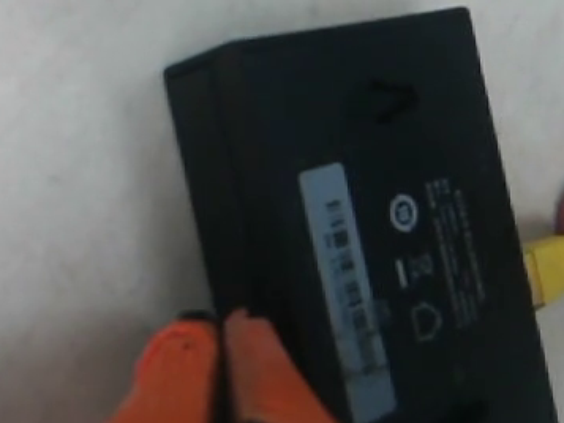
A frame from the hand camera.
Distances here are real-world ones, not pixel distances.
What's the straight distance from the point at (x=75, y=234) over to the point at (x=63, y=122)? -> 1.8 cm
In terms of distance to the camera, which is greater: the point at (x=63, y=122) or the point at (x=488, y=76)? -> the point at (x=488, y=76)
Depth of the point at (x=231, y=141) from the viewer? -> 11.6 cm
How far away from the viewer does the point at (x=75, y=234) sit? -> 12.3 cm
